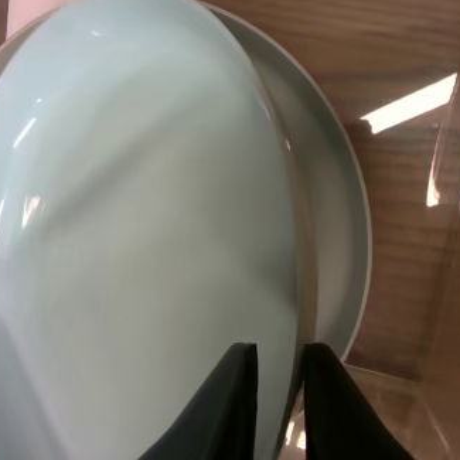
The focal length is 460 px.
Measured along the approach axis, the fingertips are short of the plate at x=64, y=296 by 5.8 cm.
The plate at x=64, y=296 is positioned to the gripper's left.
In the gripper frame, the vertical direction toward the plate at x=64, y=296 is down.
